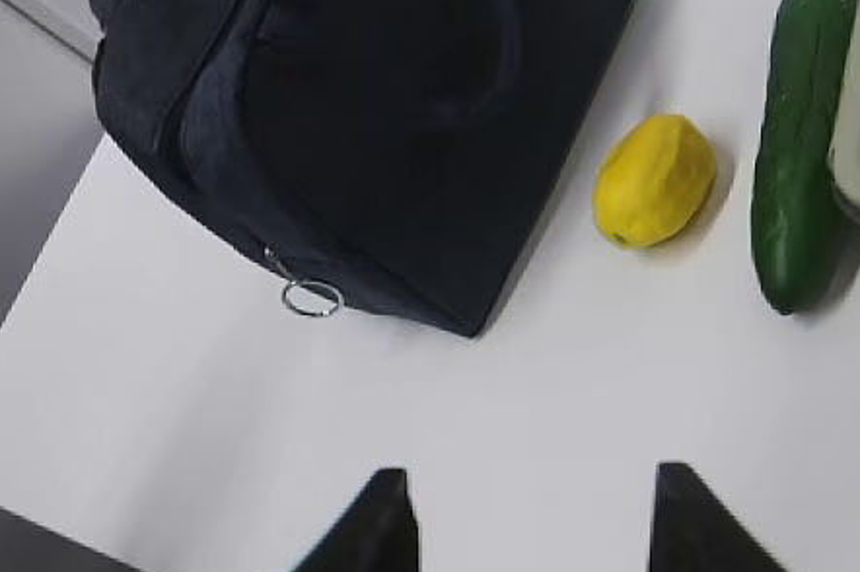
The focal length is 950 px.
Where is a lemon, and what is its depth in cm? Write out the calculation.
Location: (656, 176)
Edges: (604, 232), (702, 135)
Size in pixels = √((702 - 604)² + (232 - 135)²) = 138 px
Real size ≈ 6.2 cm
Distance from the camera = focal length × real size / size in pixels = 950 × 6.2 / 138 = 42.7 cm
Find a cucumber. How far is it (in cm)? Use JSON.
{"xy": [798, 228], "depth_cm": 37.6}
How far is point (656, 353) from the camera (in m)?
0.430
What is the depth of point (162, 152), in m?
0.411
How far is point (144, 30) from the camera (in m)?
0.417
